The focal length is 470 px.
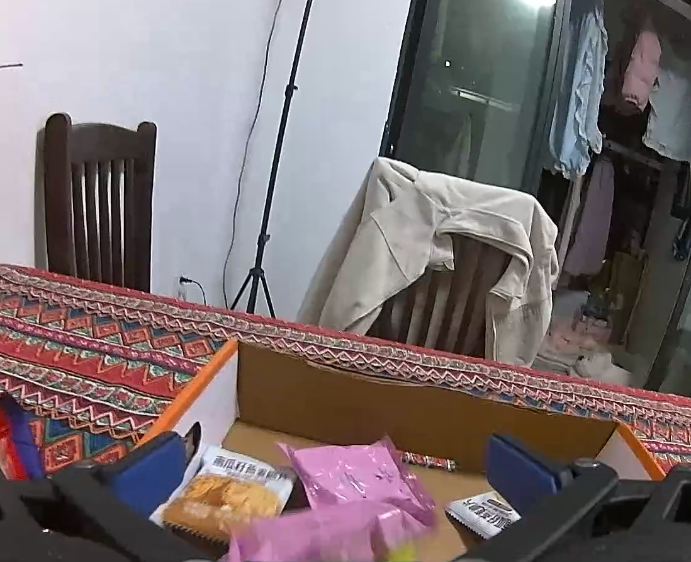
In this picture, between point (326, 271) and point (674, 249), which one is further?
point (674, 249)

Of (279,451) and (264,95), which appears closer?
(279,451)

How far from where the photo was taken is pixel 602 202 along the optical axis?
3054 mm

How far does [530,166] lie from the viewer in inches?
74.11

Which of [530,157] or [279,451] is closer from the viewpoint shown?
[279,451]

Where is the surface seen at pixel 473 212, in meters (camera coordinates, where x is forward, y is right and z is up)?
(1.099, 0.307, 0.167)

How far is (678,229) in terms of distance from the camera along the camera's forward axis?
306.3cm

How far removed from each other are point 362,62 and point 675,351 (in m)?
2.242

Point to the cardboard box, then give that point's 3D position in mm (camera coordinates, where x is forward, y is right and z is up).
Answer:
(404,411), at (350, 45, -99)

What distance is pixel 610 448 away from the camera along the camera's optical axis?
0.329m

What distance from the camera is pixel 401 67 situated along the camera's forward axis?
177.4 centimetres

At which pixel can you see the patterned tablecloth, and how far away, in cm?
[88,341], 43.1 cm

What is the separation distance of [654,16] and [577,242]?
5.561 ft

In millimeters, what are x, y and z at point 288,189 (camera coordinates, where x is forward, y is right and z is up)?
(1747, -213, 346)

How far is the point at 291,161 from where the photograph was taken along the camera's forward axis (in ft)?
5.643

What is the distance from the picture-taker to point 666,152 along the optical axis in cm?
248.3

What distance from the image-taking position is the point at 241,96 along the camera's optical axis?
152.9 cm

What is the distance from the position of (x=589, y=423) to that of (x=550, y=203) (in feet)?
9.940

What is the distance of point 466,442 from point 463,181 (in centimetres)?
87.8
